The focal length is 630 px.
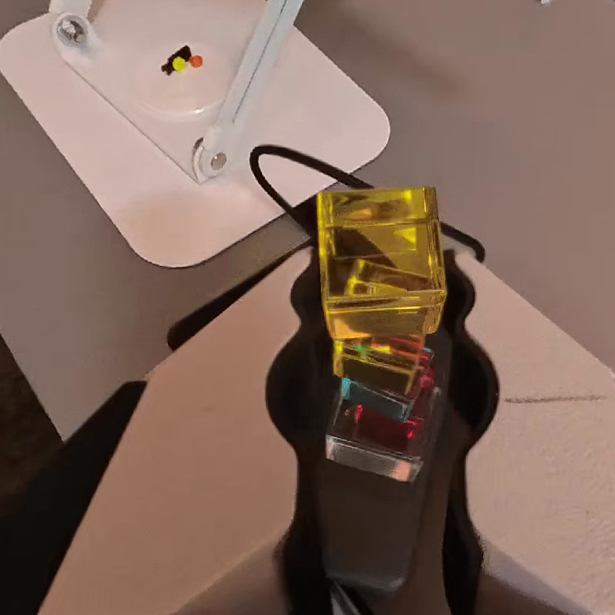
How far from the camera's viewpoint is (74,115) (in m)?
0.400

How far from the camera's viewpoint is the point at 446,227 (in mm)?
344

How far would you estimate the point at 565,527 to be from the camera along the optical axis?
0.227 ft

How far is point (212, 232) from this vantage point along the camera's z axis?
0.353 metres

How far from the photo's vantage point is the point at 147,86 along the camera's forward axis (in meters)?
0.396

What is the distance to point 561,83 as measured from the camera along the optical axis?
391 millimetres

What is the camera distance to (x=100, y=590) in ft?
0.227
